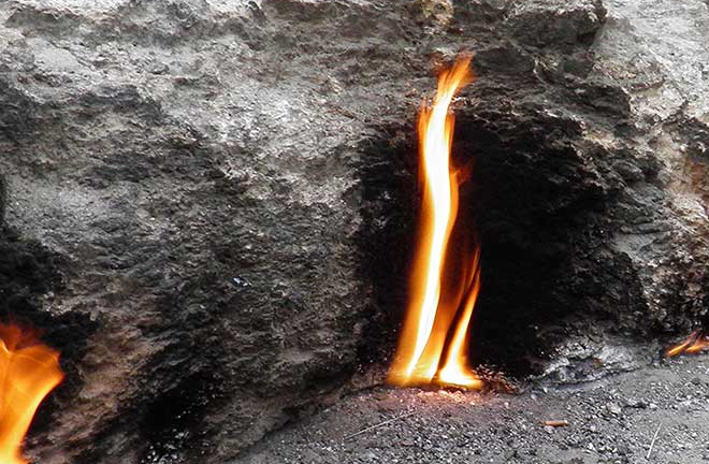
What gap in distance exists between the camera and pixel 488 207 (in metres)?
4.35

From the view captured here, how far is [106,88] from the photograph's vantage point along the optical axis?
366 centimetres

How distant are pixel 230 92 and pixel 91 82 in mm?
428

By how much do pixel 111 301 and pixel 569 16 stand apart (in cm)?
190

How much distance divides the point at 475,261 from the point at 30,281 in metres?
1.63

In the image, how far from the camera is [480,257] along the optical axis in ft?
14.4

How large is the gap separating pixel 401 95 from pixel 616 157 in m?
0.81

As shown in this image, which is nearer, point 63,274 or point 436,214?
point 63,274

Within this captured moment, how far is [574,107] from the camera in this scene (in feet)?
14.2

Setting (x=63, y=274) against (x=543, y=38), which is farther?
(x=543, y=38)

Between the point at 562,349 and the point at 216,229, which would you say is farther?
the point at 562,349

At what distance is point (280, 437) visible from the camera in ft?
13.3

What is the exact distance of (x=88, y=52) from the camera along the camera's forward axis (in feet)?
12.3

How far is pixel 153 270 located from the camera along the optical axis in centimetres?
359

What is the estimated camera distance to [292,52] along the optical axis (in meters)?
4.08

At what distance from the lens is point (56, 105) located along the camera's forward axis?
11.7ft

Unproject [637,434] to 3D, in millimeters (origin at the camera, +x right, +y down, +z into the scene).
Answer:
(950, 682, 4036)

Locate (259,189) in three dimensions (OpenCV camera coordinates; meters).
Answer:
(-0.28, -0.12, 3.79)

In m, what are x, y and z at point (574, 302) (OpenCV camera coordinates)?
(0.81, 0.26, 4.47)

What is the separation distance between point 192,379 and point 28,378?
1.77ft

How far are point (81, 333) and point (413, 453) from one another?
1.14 m
